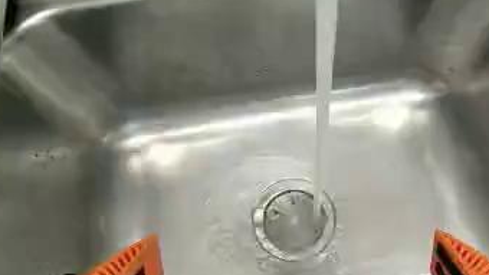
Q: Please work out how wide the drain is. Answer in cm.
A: Around 11.1 cm across.
